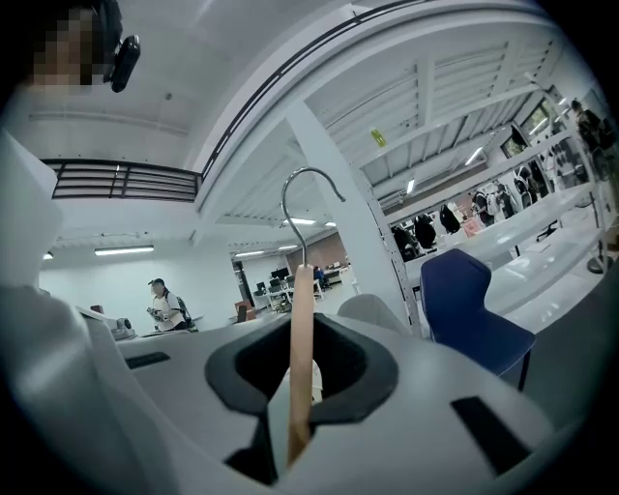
Quick one: depth of the point at [297, 247] in metres? 5.82
What's the distance from my viewpoint to the point at [217, 235] in metres? 3.58
What is the depth value of the point at [221, 210] in metres? 2.23
what depth is the point at [366, 153] at
Give it in metres. 2.34
The point at [253, 247] — depth in metres? 5.07
Which lies at a shorter distance from the camera: the point at [438, 305] or the point at [211, 258]? point at [438, 305]
In three-dimensional space, how far apart are the point at [253, 247] and the point at [211, 258] in metres? 1.75
